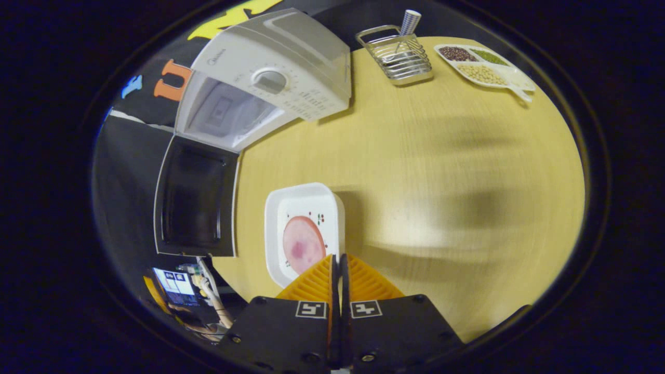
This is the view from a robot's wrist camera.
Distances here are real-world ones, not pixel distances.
Question: Compute the norm of the vector from the spot at pixel (353, 209) to the spot at pixel (341, 173).
Answer: 5.8 centimeters.

Question: Distance between the spot at pixel (398, 242) and the spot at pixel (204, 118) please
Answer: 57.6 centimeters.

Question: Can you measure the spot at pixel (328, 164) to the spot at pixel (321, 285)?
Answer: 18.6 centimeters.

